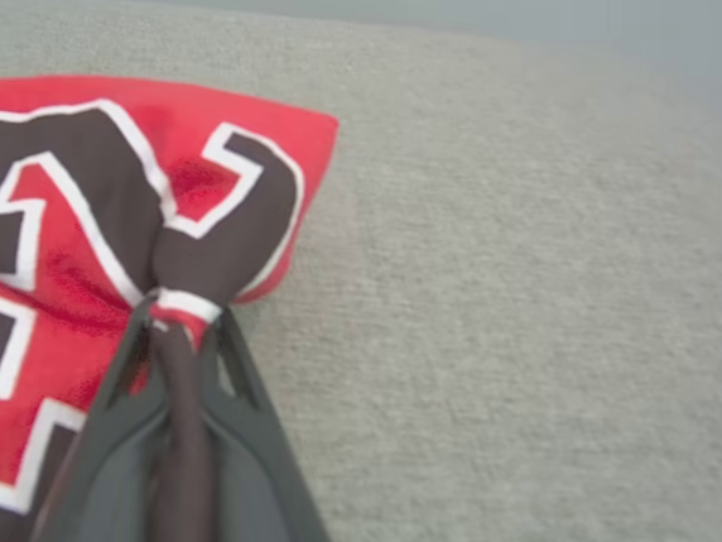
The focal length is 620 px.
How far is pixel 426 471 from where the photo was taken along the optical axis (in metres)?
0.129

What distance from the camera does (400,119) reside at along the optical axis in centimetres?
22.3

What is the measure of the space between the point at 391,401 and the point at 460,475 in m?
0.020

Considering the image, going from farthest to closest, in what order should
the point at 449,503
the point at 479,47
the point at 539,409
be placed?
the point at 479,47 > the point at 539,409 > the point at 449,503

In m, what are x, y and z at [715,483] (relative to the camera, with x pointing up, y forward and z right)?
(-0.045, 0.151, 0.073)

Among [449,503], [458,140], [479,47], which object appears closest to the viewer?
[449,503]

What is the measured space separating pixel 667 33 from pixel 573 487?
59.3 centimetres

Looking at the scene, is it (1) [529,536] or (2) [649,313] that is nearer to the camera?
(1) [529,536]

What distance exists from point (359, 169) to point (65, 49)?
4.59 inches

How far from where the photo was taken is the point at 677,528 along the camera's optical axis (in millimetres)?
140

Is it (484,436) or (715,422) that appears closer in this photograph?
(484,436)

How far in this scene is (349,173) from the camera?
191mm

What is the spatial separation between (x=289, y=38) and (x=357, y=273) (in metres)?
0.138

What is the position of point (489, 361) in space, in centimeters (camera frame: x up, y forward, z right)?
(-2.1, 15.5, 2.8)

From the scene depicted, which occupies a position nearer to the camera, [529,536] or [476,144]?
[529,536]

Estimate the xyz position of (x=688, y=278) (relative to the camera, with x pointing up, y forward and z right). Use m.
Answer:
(-0.002, 0.200, 0.089)

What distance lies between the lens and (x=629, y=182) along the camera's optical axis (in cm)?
23.1

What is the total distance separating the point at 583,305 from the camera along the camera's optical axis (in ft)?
0.587

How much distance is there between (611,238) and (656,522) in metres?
0.089

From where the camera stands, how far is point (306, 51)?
0.824ft

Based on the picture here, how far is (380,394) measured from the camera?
0.454ft

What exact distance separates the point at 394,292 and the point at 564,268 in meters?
0.053

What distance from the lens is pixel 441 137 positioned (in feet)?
0.728
